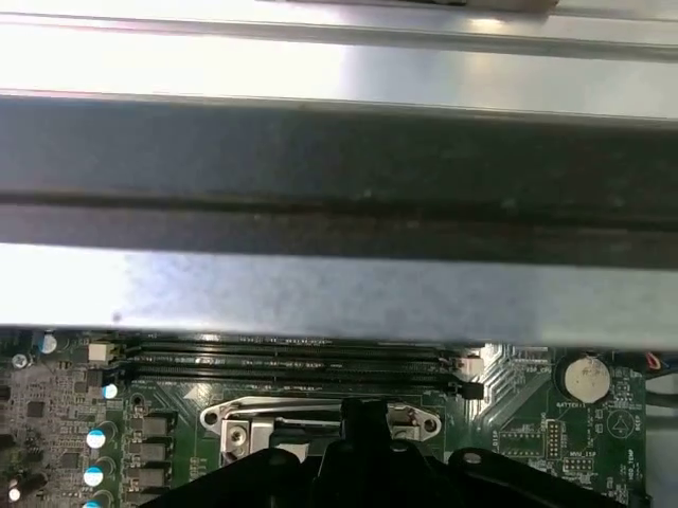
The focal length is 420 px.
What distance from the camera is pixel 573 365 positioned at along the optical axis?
179 mm

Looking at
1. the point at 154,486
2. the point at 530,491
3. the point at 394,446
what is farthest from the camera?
the point at 154,486

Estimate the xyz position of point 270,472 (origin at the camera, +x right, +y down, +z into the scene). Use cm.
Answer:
(-1.6, 5.1, 10.0)

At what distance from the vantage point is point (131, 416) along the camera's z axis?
17.7 centimetres

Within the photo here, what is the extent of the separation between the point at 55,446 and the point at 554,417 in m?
0.215

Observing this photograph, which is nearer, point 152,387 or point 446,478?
point 446,478

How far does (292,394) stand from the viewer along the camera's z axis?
0.179 meters

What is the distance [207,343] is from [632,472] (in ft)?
0.631

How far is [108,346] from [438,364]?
133mm

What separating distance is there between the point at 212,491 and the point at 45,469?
136mm

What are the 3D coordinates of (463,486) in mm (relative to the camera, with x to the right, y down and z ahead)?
(31, 56, 103)

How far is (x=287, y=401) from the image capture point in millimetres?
178

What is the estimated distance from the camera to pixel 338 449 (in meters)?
0.109

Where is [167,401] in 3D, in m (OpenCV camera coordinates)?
(-0.072, 0.061, 0.178)

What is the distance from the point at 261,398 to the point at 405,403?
0.200 ft

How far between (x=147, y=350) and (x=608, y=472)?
0.675 feet

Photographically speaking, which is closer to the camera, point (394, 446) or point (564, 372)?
point (394, 446)

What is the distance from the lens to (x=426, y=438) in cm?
17.8

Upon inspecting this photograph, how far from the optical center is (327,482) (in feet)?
0.301

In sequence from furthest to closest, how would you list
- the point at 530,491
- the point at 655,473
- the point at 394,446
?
1. the point at 655,473
2. the point at 394,446
3. the point at 530,491

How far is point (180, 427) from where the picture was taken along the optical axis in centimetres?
17.8

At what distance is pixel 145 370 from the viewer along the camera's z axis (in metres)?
0.178
